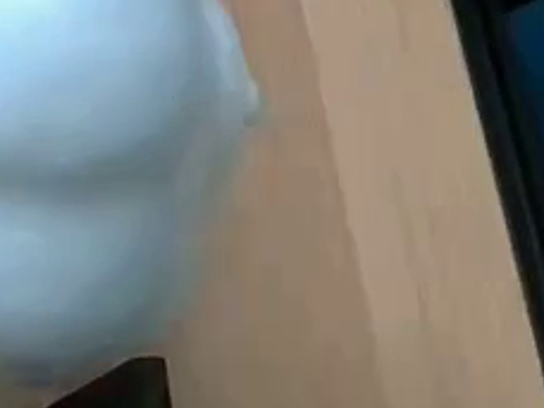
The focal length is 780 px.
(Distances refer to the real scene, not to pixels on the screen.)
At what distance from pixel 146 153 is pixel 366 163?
88mm

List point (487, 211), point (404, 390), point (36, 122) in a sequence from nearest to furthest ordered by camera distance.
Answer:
point (36, 122), point (404, 390), point (487, 211)

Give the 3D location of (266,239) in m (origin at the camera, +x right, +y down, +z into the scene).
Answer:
(-0.001, 0.006, 0.127)

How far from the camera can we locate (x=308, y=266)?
13.1 cm

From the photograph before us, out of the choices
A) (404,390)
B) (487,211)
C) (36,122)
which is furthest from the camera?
(487,211)

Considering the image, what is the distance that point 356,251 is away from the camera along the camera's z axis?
13.8 cm

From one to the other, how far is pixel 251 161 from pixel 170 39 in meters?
0.070

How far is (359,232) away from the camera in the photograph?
0.139 m

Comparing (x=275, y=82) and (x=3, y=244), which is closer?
(x=3, y=244)

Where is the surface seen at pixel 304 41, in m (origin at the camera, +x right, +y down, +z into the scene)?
(0.006, -0.030, 0.145)

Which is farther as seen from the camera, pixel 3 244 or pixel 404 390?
pixel 404 390

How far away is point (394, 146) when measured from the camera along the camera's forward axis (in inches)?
5.95

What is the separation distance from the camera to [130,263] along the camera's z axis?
6.6 centimetres

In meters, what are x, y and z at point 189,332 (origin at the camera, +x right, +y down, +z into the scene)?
(-0.012, 0.019, 0.115)

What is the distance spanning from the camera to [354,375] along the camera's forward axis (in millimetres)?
130

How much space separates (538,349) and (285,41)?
0.268 ft

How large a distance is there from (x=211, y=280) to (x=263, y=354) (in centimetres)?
1.4

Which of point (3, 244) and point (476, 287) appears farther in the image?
point (476, 287)

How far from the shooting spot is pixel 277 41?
141 mm

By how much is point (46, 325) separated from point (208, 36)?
2.9cm

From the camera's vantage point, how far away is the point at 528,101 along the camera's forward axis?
0.591 ft

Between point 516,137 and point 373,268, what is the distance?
5.8 cm

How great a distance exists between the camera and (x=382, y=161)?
0.486 feet
